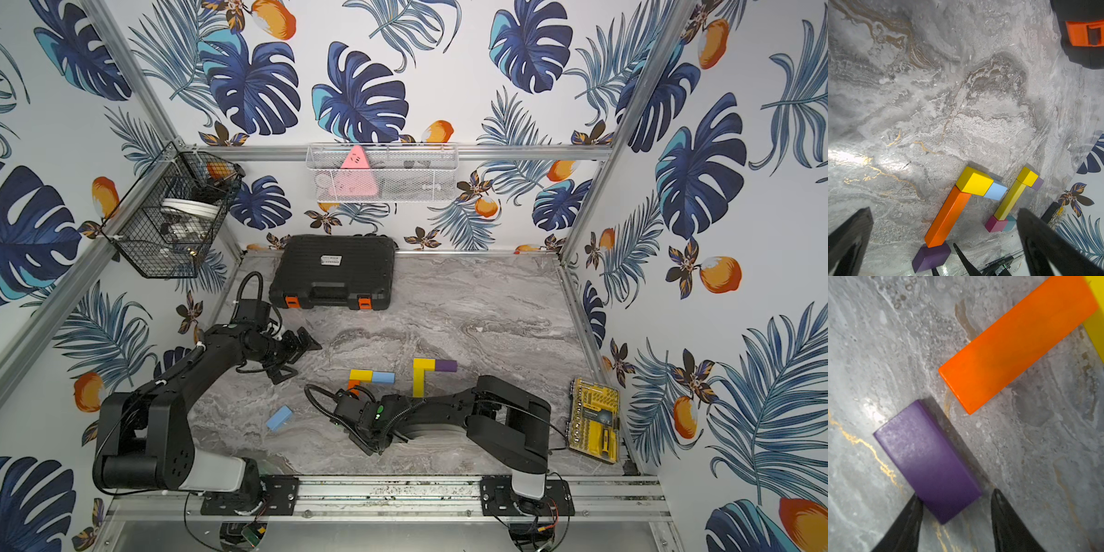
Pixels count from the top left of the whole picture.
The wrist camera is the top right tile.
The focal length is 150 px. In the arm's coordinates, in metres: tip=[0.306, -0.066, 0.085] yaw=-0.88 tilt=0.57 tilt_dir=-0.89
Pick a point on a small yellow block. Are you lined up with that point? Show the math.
Small yellow block: at (1027, 175)
Spot straight below the gripper: (902, 154)
Offset right in the picture ≈ 0.241 m
Offset up in the picture ≈ -0.133 m
Picture right, in the arm's axes = (cos(yaw), sin(yaw)) = (cos(-0.88), sin(-0.88)) = (0.637, -0.771)
Picture up, in the arm's axes = (-sin(yaw), cos(yaw)) = (0.771, 0.637)
Move = offset right * picture right + offset up * picture up = 0.241 * (0.637, -0.771) + (-0.133) * (0.771, 0.637) = (0.051, -0.271) m
New position = tip + move = (0.306, -0.066) + (0.051, -0.271) = (0.357, -0.337) m
Distance to move = sqrt(0.051^2 + (-0.271)^2) = 0.276 m
Lined up (within 0.02 m)? 0.276 >= 0.02, so no
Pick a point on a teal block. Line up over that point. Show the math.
Teal block: at (1010, 223)
Spot straight below the gripper: (902, 154)
Offset right in the picture ≈ 0.229 m
Offset up in the picture ≈ -0.267 m
Picture right, in the arm's axes = (cos(yaw), sin(yaw)) = (cos(-0.88), sin(-0.88)) = (0.637, -0.771)
Picture up, in the arm's axes = (-sin(yaw), cos(yaw)) = (0.771, 0.637)
Move = offset right * picture right + offset up * picture up = 0.229 * (0.637, -0.771) + (-0.267) * (0.771, 0.637) = (-0.060, -0.347) m
New position = tip + move = (0.306, -0.066) + (-0.060, -0.347) = (0.246, -0.413) m
Distance to move = sqrt((-0.060)^2 + (-0.347)^2) = 0.352 m
Lined up before the move (within 0.02 m)? 0.352 >= 0.02, so no
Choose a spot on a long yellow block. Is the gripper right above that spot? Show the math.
Long yellow block: at (1010, 199)
Spot straight below the gripper: (902, 154)
Offset right in the picture ≈ 0.203 m
Offset up in the picture ≈ -0.177 m
Picture right, in the arm's axes = (cos(yaw), sin(yaw)) = (cos(-0.88), sin(-0.88)) = (0.637, -0.771)
Picture up, in the arm's axes = (-sin(yaw), cos(yaw)) = (0.771, 0.637)
Move = offset right * picture right + offset up * picture up = 0.203 * (0.637, -0.771) + (-0.177) * (0.771, 0.637) = (-0.007, -0.269) m
New position = tip + move = (0.306, -0.066) + (-0.007, -0.269) = (0.299, -0.335) m
Distance to move = sqrt((-0.007)^2 + (-0.269)^2) = 0.269 m
Lined up (within 0.02 m)? 0.269 >= 0.02, so no
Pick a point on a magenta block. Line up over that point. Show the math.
Magenta block: at (995, 224)
Spot straight below the gripper: (902, 154)
Offset right in the picture ≈ 0.165 m
Offset up in the picture ≈ -0.222 m
Picture right, in the arm's axes = (cos(yaw), sin(yaw)) = (cos(-0.88), sin(-0.88)) = (0.637, -0.771)
Picture up, in the arm's axes = (-sin(yaw), cos(yaw)) = (0.771, 0.637)
Move = offset right * picture right + offset up * picture up = 0.165 * (0.637, -0.771) + (-0.222) * (0.771, 0.637) = (-0.066, -0.269) m
New position = tip + move = (0.306, -0.066) + (-0.066, -0.269) = (0.240, -0.335) m
Distance to move = sqrt((-0.066)^2 + (-0.269)^2) = 0.277 m
Lined up before the move (within 0.02 m)? 0.277 >= 0.02, so no
